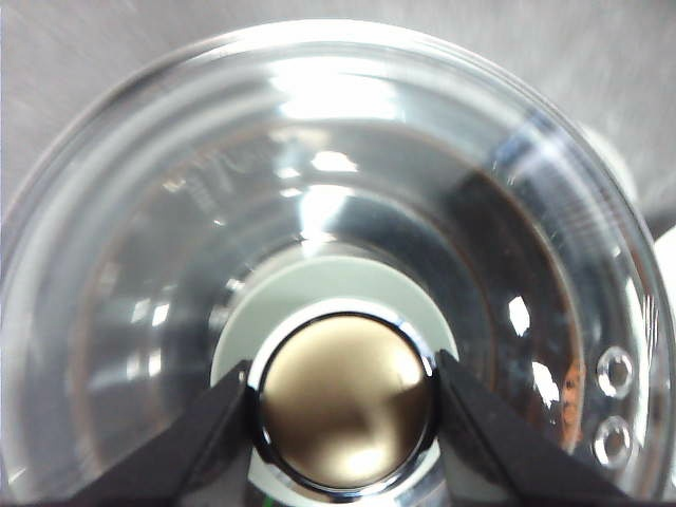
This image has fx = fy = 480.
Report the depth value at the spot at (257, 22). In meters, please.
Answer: approx. 0.353m
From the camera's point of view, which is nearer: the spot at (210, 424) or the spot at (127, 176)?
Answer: the spot at (210, 424)
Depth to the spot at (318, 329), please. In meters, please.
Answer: approx. 0.111m
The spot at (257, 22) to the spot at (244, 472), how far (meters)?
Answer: approx. 0.332m
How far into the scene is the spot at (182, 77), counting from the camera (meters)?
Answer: approx. 0.175m
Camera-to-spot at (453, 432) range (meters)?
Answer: approx. 0.100m
